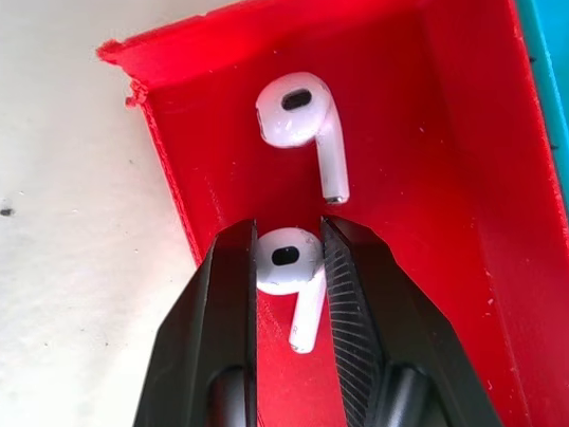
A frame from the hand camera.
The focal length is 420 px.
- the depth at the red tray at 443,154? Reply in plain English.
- I'd say 111 mm.
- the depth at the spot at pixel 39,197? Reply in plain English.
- I'd say 106 mm.
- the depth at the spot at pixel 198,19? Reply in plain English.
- I'd say 73 mm.
